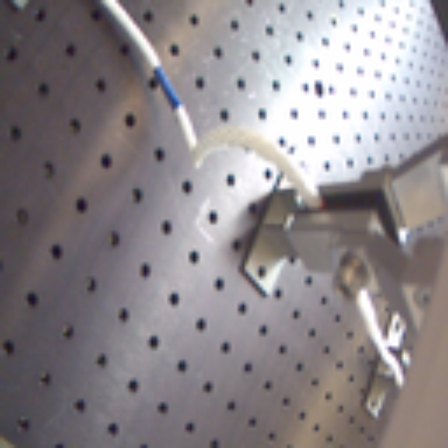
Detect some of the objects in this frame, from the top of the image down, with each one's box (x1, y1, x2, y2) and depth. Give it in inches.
white cable: [102, 0, 161, 70], 8.1 in
white cable: [175, 105, 196, 150], 8.6 in
metal bracket: [245, 189, 298, 294], 10.8 in
metal bracket: [364, 315, 406, 420], 14.0 in

